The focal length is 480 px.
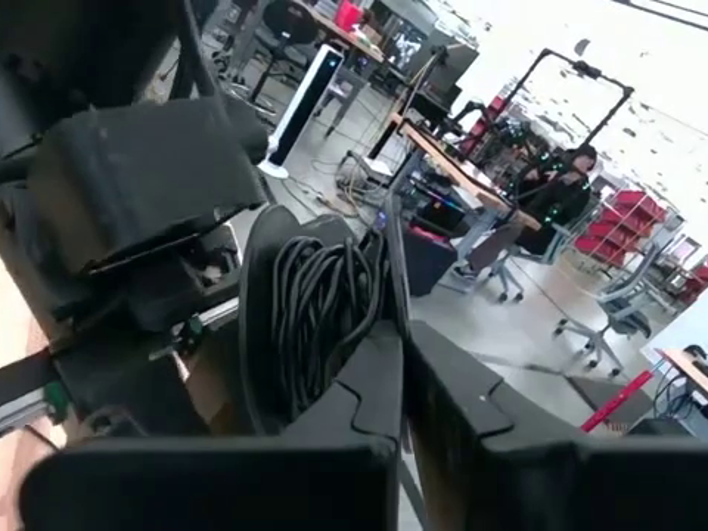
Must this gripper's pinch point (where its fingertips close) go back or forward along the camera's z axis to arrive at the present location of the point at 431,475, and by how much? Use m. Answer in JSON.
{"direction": "back", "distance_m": 0.029}

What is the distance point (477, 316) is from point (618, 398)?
1.065 metres

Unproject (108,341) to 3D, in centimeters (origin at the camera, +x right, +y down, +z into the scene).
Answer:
(-8.3, 2.6, 16.0)

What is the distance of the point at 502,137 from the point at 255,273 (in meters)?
3.559

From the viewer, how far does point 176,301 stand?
16.3 centimetres

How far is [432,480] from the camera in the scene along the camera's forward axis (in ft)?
0.261

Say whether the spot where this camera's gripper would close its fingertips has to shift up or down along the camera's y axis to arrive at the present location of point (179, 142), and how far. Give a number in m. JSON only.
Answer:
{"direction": "up", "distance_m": 0.053}

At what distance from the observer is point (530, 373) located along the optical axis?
309.5 cm

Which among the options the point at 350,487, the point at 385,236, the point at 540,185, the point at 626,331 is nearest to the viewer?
the point at 350,487

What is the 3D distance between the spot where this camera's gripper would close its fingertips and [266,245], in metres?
0.046

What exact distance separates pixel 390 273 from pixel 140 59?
12.3 centimetres

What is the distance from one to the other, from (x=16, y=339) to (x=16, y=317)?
0.025 m

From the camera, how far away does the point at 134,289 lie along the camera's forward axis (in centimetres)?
15.7

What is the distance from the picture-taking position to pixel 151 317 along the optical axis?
0.519ft

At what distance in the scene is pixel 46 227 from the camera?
146 millimetres

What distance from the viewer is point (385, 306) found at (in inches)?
4.60

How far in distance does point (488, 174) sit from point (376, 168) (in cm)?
86.9

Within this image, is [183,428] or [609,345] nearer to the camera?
[183,428]

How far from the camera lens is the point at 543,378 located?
3.150 m

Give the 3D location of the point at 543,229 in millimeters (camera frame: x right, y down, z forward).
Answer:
(1369, -262, 3426)

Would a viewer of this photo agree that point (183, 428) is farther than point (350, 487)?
Yes

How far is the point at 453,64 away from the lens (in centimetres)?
341.0

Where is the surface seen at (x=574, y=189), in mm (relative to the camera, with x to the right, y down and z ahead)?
(1543, -532, 3311)

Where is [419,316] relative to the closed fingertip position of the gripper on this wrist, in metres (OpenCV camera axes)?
(0.385, 0.287, 2.760)

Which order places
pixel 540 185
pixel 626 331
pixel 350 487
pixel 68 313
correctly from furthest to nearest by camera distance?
pixel 626 331 > pixel 540 185 > pixel 68 313 > pixel 350 487

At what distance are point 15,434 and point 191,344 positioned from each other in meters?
0.260
